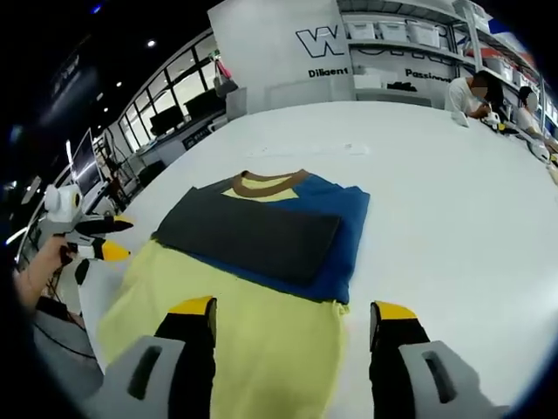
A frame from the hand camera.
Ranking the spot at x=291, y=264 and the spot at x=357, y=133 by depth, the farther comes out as the spot at x=357, y=133.
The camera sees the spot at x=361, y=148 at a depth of 13.1 inches.
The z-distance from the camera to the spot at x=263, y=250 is 7.9 inches.
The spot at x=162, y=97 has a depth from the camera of 114.9 inches.
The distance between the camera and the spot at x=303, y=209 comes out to 9.1 inches.
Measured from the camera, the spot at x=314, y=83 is 33.2 inches away.
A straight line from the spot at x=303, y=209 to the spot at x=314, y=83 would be 38.9 inches long.
